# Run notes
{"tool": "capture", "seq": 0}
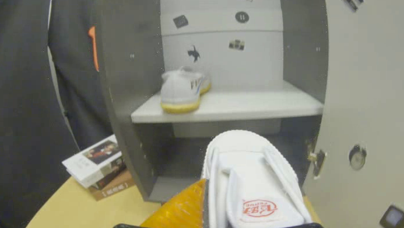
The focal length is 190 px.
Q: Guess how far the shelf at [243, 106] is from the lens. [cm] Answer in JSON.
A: {"value_cm": 32.4}
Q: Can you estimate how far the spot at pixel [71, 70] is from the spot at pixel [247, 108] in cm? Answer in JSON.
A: {"value_cm": 88.0}
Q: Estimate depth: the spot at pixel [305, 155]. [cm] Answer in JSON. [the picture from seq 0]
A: {"value_cm": 36.2}
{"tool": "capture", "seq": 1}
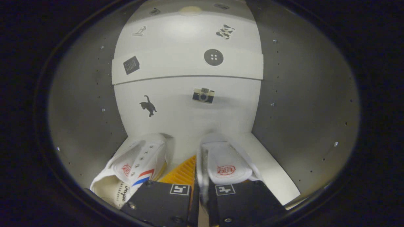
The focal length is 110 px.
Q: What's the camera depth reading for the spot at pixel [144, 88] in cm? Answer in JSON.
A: {"value_cm": 18.3}
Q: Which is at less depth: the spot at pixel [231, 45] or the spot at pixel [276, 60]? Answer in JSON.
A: {"value": "spot at pixel [276, 60]"}
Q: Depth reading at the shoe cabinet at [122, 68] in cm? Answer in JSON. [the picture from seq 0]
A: {"value_cm": 29.6}
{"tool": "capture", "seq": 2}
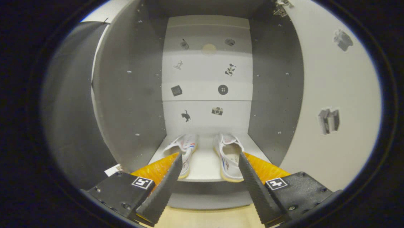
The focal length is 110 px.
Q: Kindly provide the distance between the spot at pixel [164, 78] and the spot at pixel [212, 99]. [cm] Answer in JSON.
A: {"value_cm": 20.0}
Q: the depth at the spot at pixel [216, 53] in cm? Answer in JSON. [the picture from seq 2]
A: {"value_cm": 36.3}
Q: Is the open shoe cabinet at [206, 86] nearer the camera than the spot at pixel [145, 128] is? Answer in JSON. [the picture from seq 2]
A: {"value": false}
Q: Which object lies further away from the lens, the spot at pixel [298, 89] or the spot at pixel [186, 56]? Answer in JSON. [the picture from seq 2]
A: {"value": "spot at pixel [186, 56]"}
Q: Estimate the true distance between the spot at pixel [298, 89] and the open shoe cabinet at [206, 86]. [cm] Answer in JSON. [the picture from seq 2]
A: {"value_cm": 29.9}
